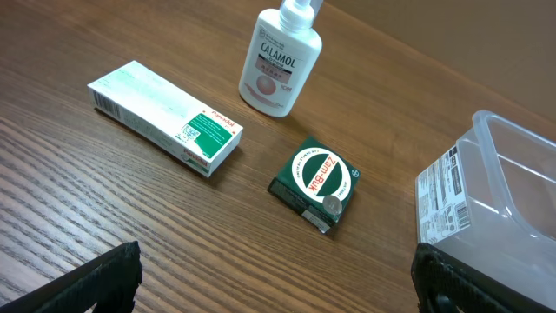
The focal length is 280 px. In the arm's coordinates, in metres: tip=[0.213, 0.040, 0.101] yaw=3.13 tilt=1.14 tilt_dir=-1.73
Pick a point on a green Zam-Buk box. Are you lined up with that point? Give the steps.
Green Zam-Buk box: at (314, 183)
Spot straight below the gripper: (219, 311)
Error right in the image ≈ 0.062 m
Error up in the image ≈ 0.098 m
Image right, in the arm's axes = (cos(yaw), sin(yaw)) = (cos(3.13), sin(3.13)) = (-1.000, 0.012)
Image up, in the arm's axes = (-sin(yaw), cos(yaw)) = (-0.012, -1.000)
Move = error right × image right + error up × image up = 0.062 × (-1.000, 0.012) + 0.098 × (-0.012, -1.000) = (-0.063, -0.097) m
New position = tip + move = (0.213, 0.040) + (-0.063, -0.097) = (0.150, -0.057) m
Length of the move = √((-0.063)² + (-0.097)²) = 0.116 m
Lined up (within 0.02 m)? 0.116 ≥ 0.02, so no
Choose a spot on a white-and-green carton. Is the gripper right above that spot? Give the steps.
White-and-green carton: at (132, 94)
Spot straight below the gripper: (219, 311)
Error right in the image ≈ -0.098 m
Error up in the image ≈ 0.150 m
Image right, in the arm's axes = (cos(yaw), sin(yaw)) = (cos(3.13), sin(3.13)) = (-1.000, 0.012)
Image up, in the arm's axes = (-sin(yaw), cos(yaw)) = (-0.012, -1.000)
Move = error right × image right + error up × image up = -0.098 × (-1.000, 0.012) + 0.150 × (-0.012, -1.000) = (0.096, -0.151) m
New position = tip + move = (0.213, 0.040) + (0.096, -0.151) = (0.309, -0.111) m
Length of the move = √(0.096² + (-0.151)²) = 0.179 m
Lined up (within 0.02 m)? 0.179 ≥ 0.02, so no
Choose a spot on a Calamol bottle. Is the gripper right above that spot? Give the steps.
Calamol bottle: at (287, 43)
Spot straight below the gripper: (219, 311)
Error right in the image ≈ 0.016 m
Error up in the image ≈ 0.191 m
Image right, in the arm's axes = (cos(yaw), sin(yaw)) = (cos(3.13), sin(3.13)) = (-1.000, 0.012)
Image up, in the arm's axes = (-sin(yaw), cos(yaw)) = (-0.012, -1.000)
Move = error right × image right + error up × image up = 0.016 × (-1.000, 0.012) + 0.191 × (-0.012, -1.000) = (-0.018, -0.191) m
New position = tip + move = (0.213, 0.040) + (-0.018, -0.191) = (0.195, -0.151) m
Length of the move = √((-0.018)² + (-0.191)²) = 0.192 m
Lined up (within 0.02 m)? 0.192 ≥ 0.02, so no
